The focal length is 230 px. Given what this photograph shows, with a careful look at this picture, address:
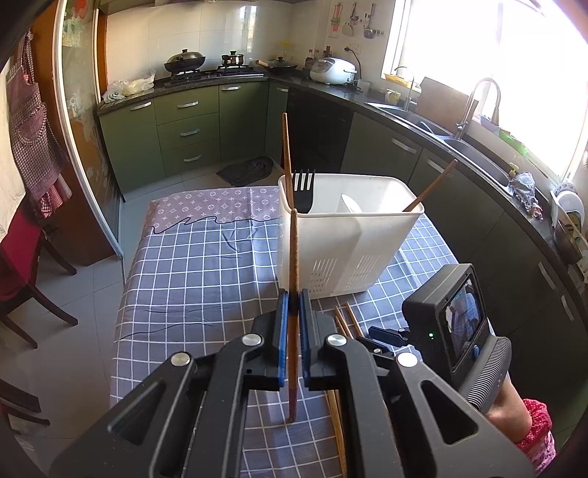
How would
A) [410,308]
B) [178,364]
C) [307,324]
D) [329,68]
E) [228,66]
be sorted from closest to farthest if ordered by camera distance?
1. [178,364]
2. [307,324]
3. [410,308]
4. [329,68]
5. [228,66]

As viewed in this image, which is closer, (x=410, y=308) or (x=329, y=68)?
(x=410, y=308)

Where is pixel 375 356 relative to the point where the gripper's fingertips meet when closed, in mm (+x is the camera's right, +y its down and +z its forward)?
(33, 10, -55)

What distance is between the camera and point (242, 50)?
148.2 centimetres

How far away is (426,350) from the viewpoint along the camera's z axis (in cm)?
12.9

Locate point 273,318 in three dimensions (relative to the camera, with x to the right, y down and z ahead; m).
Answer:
(-0.008, 0.034, 0.095)

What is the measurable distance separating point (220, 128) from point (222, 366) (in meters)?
1.796

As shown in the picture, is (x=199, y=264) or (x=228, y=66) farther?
(x=228, y=66)

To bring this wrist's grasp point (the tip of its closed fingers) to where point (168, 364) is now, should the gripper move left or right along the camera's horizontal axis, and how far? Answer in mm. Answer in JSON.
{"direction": "left", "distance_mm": 42}

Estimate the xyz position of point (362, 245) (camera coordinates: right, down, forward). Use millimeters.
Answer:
(71, 4, 219)

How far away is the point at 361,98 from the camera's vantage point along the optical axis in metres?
1.052

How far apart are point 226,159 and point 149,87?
929mm

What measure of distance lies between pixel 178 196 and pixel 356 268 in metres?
0.377

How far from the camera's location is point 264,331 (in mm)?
87

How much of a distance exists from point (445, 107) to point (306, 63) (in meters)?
1.203

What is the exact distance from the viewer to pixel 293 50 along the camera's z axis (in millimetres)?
1563

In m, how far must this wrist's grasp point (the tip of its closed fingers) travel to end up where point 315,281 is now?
0.132

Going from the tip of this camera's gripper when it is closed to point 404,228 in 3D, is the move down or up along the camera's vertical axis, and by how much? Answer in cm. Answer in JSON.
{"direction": "up", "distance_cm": 4.8}

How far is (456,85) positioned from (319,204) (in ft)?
4.791

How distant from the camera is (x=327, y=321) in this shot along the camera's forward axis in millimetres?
94

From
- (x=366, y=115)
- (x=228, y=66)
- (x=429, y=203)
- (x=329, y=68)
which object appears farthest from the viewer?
(x=228, y=66)

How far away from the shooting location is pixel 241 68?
4.724 ft

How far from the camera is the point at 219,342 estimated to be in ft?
0.809

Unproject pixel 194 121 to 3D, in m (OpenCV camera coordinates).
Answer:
(-0.705, -0.860, 1.362)

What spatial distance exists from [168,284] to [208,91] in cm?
151.5

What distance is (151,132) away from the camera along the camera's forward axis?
121.4 centimetres

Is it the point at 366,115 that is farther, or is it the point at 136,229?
the point at 136,229
